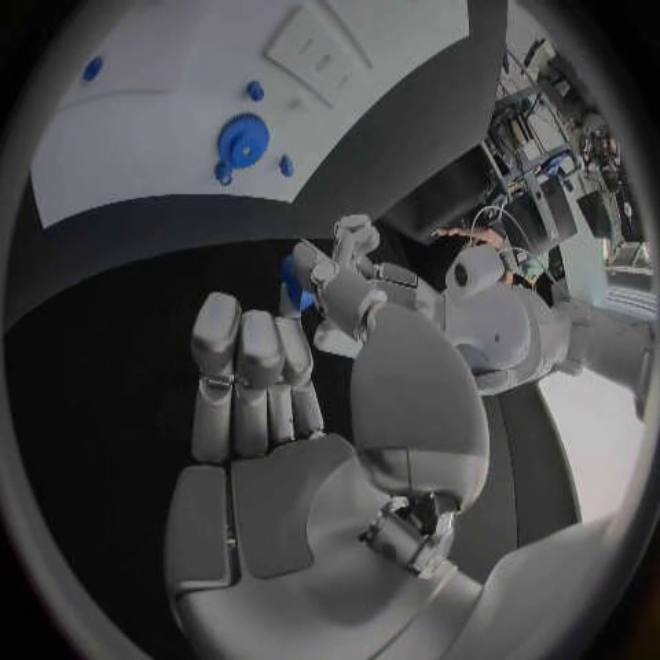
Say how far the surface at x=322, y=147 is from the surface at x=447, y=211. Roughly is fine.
129 cm
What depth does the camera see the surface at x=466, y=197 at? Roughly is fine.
94 cm
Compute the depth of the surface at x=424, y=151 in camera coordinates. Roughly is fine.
34 cm
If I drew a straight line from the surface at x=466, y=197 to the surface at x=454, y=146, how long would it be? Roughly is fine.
91 cm
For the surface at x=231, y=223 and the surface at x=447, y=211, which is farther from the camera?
the surface at x=447, y=211
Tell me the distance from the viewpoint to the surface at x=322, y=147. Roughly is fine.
23 cm
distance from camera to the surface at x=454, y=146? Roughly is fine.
35 cm
